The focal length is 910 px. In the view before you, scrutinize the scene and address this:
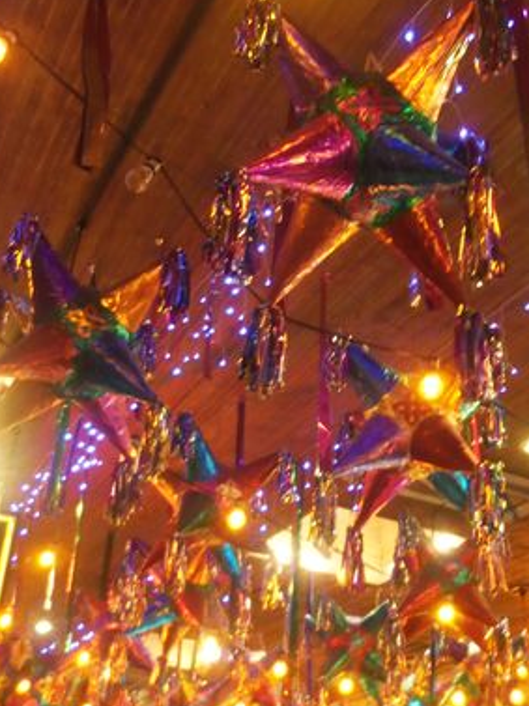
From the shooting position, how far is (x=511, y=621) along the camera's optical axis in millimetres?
10195

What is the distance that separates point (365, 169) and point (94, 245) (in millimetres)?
2975

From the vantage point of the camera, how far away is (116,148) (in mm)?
4535

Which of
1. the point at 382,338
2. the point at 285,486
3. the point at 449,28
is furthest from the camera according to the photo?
the point at 382,338

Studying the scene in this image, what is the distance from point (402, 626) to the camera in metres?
6.07

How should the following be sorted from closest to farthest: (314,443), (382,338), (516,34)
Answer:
(516,34)
(382,338)
(314,443)

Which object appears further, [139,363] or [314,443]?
[314,443]

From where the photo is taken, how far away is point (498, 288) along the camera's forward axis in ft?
16.5

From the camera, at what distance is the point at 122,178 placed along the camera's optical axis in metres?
4.71

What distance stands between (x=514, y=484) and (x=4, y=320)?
15.8 feet

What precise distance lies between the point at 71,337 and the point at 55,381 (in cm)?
29

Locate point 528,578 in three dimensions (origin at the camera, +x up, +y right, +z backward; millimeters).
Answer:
(-2245, 2628, -8828)

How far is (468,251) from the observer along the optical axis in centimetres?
273

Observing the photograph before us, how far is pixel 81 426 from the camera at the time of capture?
681 cm

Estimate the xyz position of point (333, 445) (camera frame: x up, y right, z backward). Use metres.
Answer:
(-0.46, 0.35, -4.51)

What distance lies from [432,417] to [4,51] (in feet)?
8.03

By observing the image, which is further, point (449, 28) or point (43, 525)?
point (43, 525)

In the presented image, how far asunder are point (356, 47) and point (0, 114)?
1.72m

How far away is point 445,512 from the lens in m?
7.88

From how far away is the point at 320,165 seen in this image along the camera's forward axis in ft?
8.32

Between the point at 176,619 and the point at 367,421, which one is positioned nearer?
the point at 367,421

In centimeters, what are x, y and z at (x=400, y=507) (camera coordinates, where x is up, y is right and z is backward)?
(-133, 118, -774)

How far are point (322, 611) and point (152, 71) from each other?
13.7 ft
